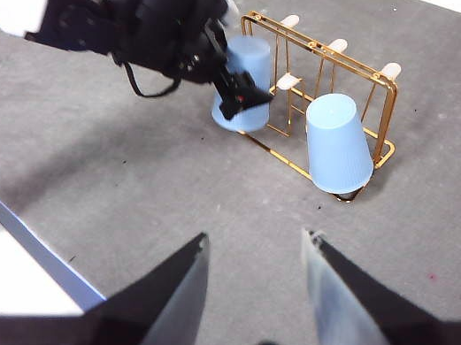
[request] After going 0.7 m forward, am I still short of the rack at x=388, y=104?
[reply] no
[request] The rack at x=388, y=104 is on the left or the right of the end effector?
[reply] Hmm, right.
